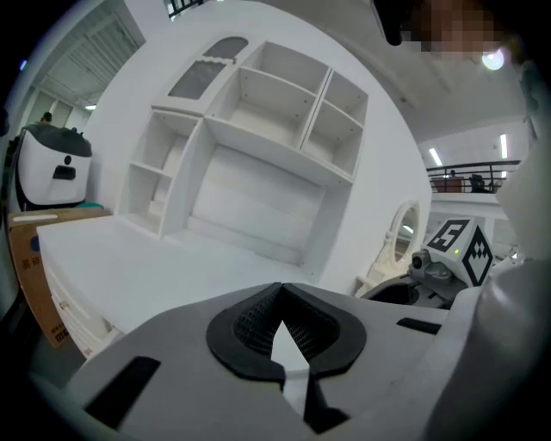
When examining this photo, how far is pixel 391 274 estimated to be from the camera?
0.823 meters

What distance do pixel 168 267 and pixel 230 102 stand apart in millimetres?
744

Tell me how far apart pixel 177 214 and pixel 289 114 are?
0.770m

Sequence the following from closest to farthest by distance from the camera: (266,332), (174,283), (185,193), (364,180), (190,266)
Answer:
(266,332)
(174,283)
(190,266)
(185,193)
(364,180)

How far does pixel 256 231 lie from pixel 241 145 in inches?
17.42

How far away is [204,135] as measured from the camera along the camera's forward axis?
44.1 cm

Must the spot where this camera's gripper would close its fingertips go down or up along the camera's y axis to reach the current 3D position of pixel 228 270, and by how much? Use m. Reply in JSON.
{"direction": "down", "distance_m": 0.123}

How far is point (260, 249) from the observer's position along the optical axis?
27.66 inches

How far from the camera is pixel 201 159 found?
511 millimetres

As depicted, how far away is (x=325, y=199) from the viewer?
2.338 feet

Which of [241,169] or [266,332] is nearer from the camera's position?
[266,332]

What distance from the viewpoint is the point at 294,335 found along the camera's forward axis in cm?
8.6

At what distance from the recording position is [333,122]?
55.6 cm

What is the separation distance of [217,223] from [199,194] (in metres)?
0.185

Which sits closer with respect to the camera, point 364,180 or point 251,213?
point 251,213

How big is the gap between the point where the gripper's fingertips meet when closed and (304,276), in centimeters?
57.7

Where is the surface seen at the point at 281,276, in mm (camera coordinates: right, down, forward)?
(19, 245, 541)

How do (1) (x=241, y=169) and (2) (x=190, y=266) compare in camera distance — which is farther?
(1) (x=241, y=169)

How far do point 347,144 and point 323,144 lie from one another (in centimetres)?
15.2

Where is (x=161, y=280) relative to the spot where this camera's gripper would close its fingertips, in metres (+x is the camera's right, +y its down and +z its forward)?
(-0.290, 0.092, 0.127)

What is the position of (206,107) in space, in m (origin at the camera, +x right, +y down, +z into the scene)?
(-0.265, -0.423, 0.355)

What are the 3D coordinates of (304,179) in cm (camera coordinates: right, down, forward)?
(15.4, -23.8, 72.5)

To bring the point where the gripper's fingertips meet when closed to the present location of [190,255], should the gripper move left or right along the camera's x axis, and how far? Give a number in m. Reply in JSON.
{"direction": "left", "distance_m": 0.318}

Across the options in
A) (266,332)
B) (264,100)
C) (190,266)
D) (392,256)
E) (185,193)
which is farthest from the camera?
(392,256)

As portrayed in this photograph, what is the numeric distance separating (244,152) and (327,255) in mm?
662

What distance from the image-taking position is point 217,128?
444 millimetres

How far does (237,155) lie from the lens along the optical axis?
63.8 cm
